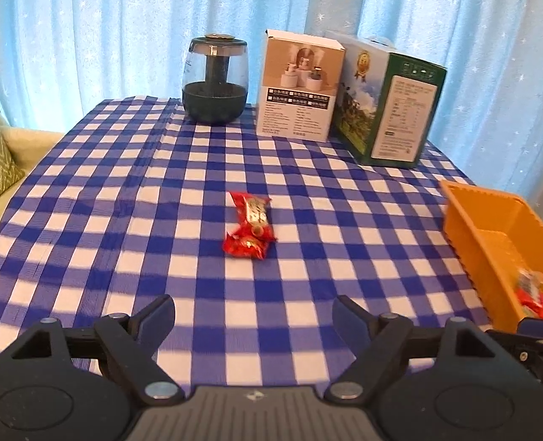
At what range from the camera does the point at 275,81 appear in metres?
0.504

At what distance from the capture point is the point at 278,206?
400mm

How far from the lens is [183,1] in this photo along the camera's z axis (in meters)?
0.660

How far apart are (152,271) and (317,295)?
6.49 inches

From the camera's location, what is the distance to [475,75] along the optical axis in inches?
26.75

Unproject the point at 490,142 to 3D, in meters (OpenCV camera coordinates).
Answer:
(0.672, -0.236, 0.773)

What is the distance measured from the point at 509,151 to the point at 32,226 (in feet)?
3.765

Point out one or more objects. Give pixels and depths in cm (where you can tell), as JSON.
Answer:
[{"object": "dark glass jar", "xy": [214, 80]}, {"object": "white carton", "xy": [299, 87], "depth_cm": 51.1}, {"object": "green carton", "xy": [390, 99], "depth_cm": 45.4}]

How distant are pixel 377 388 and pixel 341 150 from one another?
1.750ft

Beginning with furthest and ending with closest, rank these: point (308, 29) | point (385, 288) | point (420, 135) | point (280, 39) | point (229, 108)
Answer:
point (308, 29)
point (229, 108)
point (420, 135)
point (280, 39)
point (385, 288)

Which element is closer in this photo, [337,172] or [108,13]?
[337,172]

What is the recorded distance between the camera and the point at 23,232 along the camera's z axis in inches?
11.38

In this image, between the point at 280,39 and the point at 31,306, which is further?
the point at 280,39

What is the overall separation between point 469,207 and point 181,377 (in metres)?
0.445

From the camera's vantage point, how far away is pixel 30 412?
4.0 centimetres

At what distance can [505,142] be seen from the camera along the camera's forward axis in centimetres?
75.1

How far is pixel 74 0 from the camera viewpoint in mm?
630

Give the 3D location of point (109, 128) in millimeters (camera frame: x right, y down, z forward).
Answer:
(-298, -172, 514)
